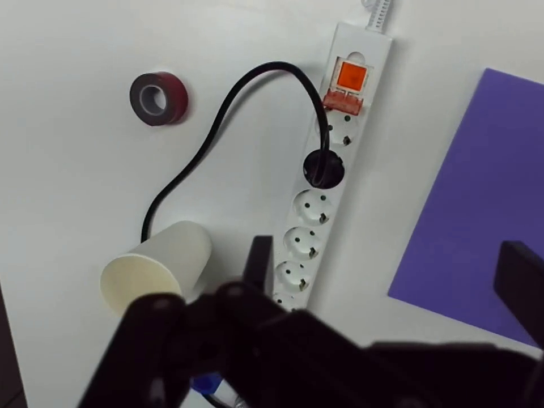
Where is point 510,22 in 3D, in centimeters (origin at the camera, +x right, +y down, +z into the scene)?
(20.5, -15.6, 34.2)

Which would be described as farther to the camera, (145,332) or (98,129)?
(98,129)

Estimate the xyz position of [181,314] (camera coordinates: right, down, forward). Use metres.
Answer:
(-0.023, 0.028, 0.108)

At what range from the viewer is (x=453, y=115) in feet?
1.249

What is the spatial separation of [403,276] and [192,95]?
0.299 meters

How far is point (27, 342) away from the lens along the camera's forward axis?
65.0 centimetres

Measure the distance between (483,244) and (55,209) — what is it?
0.505m

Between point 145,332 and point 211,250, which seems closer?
point 145,332

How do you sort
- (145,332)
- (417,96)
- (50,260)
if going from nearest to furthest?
(145,332), (417,96), (50,260)

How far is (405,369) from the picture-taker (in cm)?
8.4

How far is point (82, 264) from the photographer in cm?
56.7

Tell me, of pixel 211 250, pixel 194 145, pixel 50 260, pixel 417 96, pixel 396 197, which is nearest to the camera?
pixel 417 96

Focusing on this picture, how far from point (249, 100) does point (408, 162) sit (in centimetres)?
17.3

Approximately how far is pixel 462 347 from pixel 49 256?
587 millimetres

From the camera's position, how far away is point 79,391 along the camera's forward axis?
66.5 cm

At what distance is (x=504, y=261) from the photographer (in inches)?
5.87

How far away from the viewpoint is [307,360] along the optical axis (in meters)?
0.082

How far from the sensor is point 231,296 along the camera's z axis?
113 millimetres

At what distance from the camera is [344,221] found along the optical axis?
17.64 inches

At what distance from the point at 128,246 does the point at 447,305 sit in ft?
1.277

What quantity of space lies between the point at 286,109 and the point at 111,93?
0.630 feet

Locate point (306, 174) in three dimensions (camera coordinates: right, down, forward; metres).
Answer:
(0.033, -0.029, 0.398)

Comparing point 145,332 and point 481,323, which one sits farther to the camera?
point 481,323
